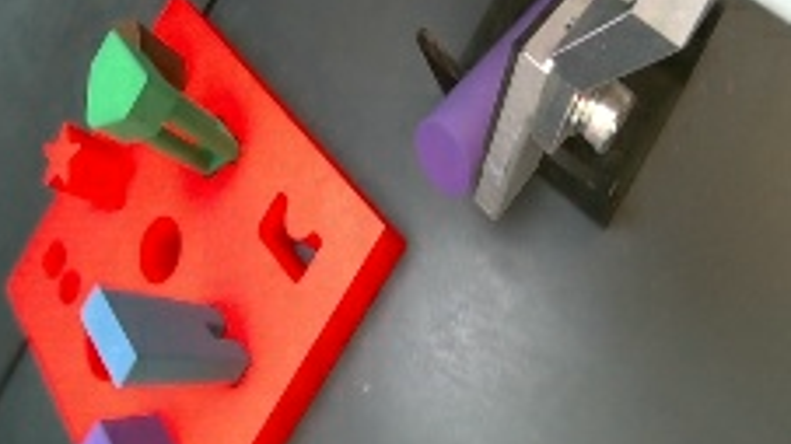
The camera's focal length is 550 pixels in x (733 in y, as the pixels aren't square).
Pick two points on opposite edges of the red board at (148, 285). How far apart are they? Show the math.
Real span ~ 24.6 cm
Edges: (43, 221), (318, 389)
Span in the image = sqrt((318 - 43)**2 + (389 - 221)**2) = 322 px
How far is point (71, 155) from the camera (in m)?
0.366
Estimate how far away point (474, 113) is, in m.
0.252
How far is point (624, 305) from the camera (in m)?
0.308
